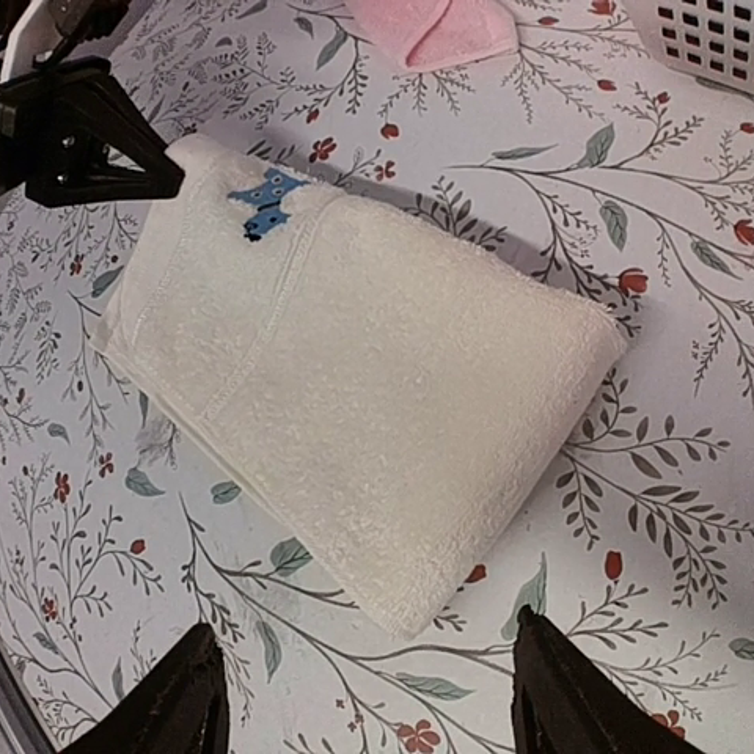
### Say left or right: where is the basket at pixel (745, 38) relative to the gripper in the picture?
right

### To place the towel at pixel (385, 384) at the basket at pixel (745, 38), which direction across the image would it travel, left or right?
right

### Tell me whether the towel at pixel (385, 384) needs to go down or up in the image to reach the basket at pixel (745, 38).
up

